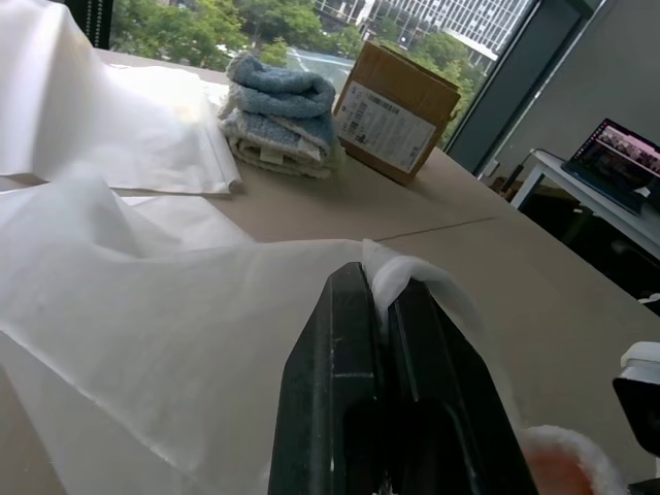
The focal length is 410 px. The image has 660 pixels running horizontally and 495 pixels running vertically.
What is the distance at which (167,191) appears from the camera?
1.017 feet

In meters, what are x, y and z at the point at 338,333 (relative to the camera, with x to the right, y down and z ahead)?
(0.001, 0.014, 0.065)

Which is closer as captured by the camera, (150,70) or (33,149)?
(33,149)

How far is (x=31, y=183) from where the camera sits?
254 millimetres

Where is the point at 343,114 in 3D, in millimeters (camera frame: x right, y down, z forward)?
(18, -175, 536)

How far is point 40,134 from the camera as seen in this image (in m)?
0.271

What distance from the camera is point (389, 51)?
51.0 centimetres

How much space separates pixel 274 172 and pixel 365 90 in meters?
0.187

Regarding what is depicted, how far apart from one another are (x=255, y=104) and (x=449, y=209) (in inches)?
11.80

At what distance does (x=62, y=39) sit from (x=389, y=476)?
1.307ft

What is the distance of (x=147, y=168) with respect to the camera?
0.320m

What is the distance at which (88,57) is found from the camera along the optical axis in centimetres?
36.1

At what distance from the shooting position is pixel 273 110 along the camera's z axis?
39.1 cm

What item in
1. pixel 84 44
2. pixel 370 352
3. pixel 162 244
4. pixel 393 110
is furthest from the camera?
pixel 393 110

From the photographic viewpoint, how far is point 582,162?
42.50 inches

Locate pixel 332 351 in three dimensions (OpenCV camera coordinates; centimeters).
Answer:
(0.0, 1.6, 6.2)

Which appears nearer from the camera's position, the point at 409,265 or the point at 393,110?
the point at 409,265

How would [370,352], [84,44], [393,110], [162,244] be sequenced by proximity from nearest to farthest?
[370,352] → [162,244] → [84,44] → [393,110]

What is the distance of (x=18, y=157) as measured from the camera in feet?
0.832

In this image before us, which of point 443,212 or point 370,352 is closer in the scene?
point 370,352

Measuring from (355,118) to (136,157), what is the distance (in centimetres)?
29.7

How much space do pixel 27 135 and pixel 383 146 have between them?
38.8 cm
